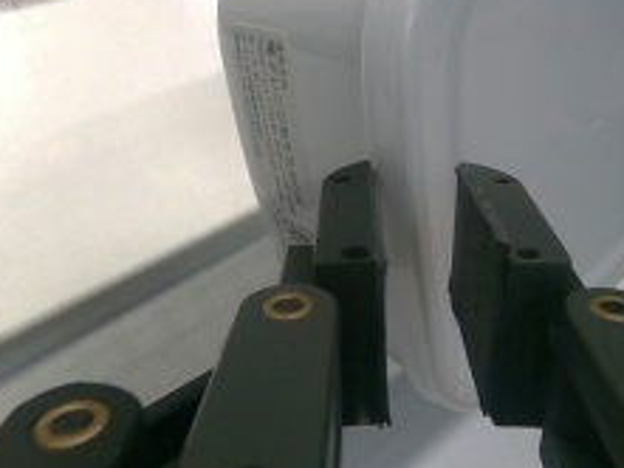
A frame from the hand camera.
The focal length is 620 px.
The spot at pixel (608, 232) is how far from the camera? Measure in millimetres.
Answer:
It's 184 millimeters away.
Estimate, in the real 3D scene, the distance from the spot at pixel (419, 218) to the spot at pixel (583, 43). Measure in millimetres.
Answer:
They're about 77 millimeters apart.
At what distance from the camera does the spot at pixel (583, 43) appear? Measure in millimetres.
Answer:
Roughly 154 millimeters.
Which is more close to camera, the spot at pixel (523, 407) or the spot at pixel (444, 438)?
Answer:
Closer: the spot at pixel (523, 407)
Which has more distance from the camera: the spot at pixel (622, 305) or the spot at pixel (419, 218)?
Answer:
The spot at pixel (419, 218) is further.
